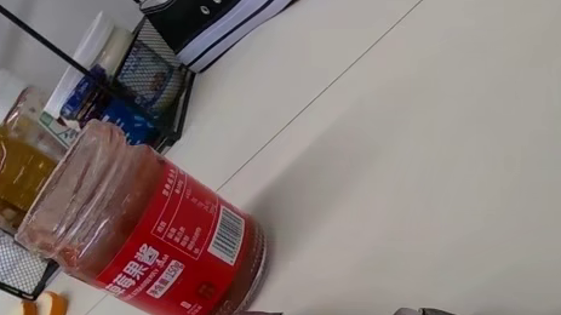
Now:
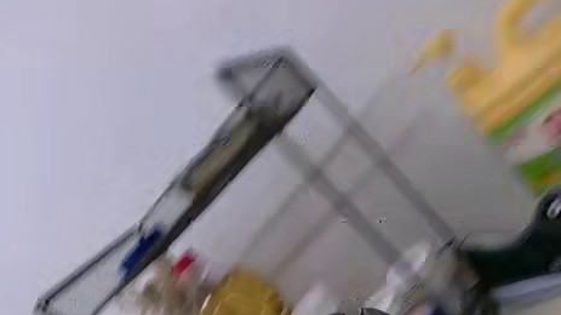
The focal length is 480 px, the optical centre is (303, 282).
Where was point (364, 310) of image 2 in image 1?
on the gripper
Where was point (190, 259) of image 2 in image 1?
out of view
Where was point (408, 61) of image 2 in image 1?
out of view
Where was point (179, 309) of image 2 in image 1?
out of view
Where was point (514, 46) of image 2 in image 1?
out of view
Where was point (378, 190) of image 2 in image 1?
out of view
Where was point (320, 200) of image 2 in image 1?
out of view
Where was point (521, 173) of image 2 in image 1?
out of view
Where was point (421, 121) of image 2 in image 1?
out of view
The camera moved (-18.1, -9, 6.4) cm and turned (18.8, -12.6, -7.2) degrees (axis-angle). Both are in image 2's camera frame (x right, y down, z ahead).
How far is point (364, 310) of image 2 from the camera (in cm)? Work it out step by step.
Same point in image 1: it moves with the camera, so can't triangulate
Depth by eye ~ 10.0 cm
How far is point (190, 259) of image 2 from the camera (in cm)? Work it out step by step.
Same point in image 1: out of view, so can't triangulate
Depth by eye ~ 54.7 cm
